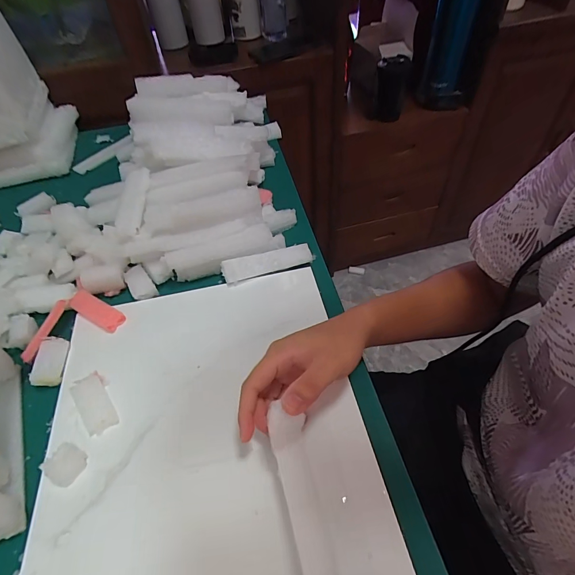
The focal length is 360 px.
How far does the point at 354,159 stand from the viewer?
989 millimetres

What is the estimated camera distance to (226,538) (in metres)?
0.281

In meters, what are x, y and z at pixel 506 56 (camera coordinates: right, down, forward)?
(0.519, -0.547, 0.840)

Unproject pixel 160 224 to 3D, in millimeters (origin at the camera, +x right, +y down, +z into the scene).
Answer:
(-164, -81, 459)

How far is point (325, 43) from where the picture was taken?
0.795 metres

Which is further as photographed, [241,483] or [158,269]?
[158,269]

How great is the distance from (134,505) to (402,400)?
0.353 meters

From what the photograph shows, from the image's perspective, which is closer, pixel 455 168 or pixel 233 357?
pixel 233 357

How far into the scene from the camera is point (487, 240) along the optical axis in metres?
0.366

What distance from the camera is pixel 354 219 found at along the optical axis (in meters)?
1.180

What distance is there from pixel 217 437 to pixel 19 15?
0.840m

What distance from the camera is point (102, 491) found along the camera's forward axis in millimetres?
313

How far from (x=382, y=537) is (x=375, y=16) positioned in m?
1.389

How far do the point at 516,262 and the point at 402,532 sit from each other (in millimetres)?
258

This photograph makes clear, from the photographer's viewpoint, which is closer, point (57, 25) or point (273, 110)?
point (57, 25)

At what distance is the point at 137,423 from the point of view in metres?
0.350

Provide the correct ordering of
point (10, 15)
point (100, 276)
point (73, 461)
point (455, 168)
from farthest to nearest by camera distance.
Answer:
point (455, 168) > point (10, 15) > point (100, 276) > point (73, 461)

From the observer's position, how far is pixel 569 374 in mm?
265

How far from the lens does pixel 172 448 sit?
334 mm

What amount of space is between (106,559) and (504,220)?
45.1 cm

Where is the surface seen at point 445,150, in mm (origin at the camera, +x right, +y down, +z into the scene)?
(460, -397, 1033)

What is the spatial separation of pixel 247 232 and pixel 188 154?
0.474 feet

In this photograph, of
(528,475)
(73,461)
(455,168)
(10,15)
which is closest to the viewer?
(528,475)
